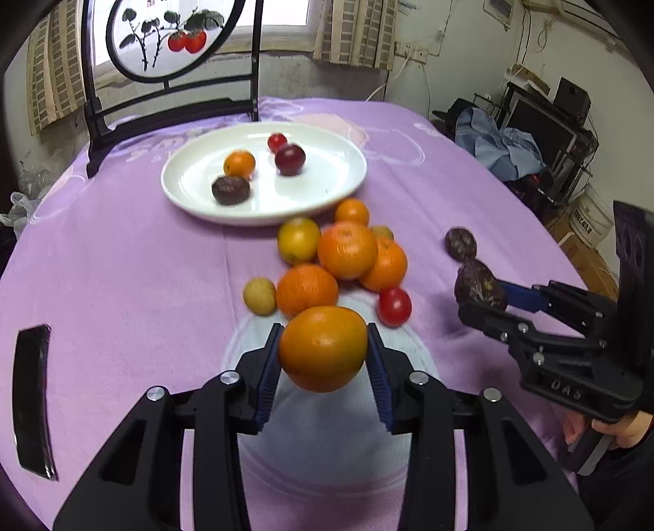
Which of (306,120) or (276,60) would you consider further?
(276,60)

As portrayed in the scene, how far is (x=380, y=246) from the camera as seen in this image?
0.648 ft

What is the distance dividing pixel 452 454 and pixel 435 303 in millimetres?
182

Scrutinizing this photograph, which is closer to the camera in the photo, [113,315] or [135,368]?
[135,368]

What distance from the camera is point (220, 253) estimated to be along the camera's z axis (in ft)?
0.716

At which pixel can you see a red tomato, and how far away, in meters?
[395, 306], 0.180 meters

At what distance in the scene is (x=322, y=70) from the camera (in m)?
0.855

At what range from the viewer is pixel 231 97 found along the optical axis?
2.773 ft

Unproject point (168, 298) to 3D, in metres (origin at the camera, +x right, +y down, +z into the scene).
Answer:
(-0.130, 0.025, 0.182)

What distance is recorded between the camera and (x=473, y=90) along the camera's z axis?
99.5 cm

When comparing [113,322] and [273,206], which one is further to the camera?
[273,206]

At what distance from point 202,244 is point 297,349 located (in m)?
0.176

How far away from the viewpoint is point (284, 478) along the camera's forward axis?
0.114 metres

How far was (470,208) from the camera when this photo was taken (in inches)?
12.45

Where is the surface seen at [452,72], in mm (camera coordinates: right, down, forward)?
(705, -1075, 920)

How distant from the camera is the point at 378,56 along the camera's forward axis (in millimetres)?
718

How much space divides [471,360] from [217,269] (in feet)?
0.771

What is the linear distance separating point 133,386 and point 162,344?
43 millimetres

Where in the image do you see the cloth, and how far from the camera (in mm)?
(123, 286), 180 mm
